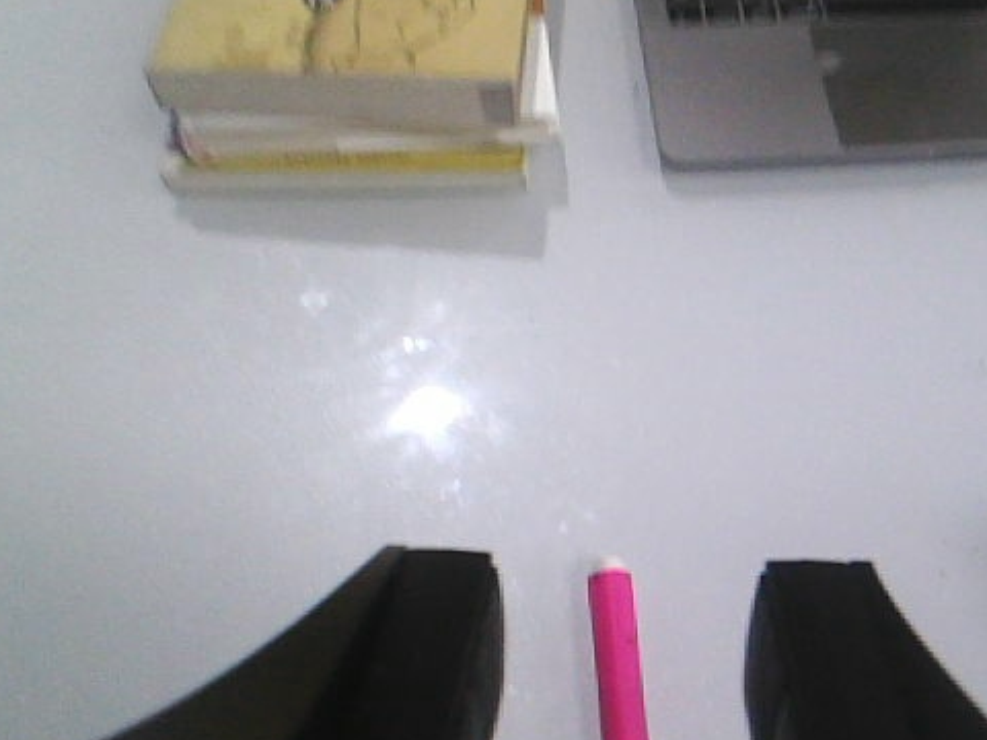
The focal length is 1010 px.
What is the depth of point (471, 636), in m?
0.099
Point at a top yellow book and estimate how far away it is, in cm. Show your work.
Position in the image: (393, 35)
Opposite edges: (161, 37), (525, 37)
Span in pixels = 525 − 161 = 364 px
Physical span ≈ 14.4 cm
Distance from the camera = focal length × physical span / span in pixels = 1010 × 14.4 / 364 = 40.0 cm
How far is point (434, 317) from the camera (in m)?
0.421
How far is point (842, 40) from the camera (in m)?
0.502
